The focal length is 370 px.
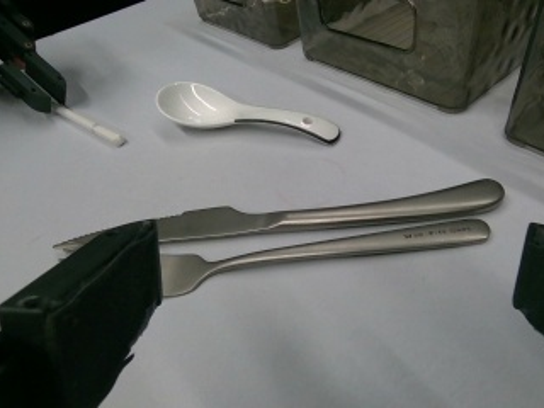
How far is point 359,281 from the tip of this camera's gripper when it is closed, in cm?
5.7

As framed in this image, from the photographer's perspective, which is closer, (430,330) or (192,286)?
(430,330)

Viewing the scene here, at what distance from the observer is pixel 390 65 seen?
0.777 feet

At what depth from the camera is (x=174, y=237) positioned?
0.20 meters

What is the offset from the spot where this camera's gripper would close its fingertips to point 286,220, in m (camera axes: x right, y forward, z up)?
(-0.009, 0.074, -0.002)

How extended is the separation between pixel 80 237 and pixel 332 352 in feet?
0.51

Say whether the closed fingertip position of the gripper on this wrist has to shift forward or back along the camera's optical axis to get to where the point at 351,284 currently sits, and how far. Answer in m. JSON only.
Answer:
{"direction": "forward", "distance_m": 0.045}

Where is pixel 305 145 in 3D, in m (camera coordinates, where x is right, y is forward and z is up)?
(0.021, 0.229, 0.036)

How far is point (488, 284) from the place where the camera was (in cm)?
14.2

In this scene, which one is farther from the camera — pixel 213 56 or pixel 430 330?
pixel 213 56

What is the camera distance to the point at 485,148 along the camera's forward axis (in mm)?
193

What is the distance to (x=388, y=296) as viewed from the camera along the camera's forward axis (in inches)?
5.87

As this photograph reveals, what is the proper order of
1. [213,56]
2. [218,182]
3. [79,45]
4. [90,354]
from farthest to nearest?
[79,45] → [213,56] → [218,182] → [90,354]

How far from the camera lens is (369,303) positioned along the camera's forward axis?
0.15m

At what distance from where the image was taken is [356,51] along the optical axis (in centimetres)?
25.5

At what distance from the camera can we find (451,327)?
0.14 metres

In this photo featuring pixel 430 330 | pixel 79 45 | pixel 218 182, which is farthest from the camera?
pixel 79 45

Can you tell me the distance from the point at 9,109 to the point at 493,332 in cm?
42.3

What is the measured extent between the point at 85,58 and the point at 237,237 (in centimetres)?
33.9

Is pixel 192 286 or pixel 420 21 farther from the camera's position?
pixel 420 21

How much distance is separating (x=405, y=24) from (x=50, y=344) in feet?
1.12

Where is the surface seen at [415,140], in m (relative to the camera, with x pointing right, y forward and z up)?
(0.084, 0.210, 0.037)

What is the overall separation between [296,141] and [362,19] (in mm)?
177

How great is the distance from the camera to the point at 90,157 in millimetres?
274

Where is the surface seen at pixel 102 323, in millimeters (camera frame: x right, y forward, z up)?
(-30, 67, -21)

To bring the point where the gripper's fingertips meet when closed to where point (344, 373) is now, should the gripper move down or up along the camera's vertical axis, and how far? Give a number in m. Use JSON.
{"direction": "down", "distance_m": 0.055}

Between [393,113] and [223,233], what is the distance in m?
0.13
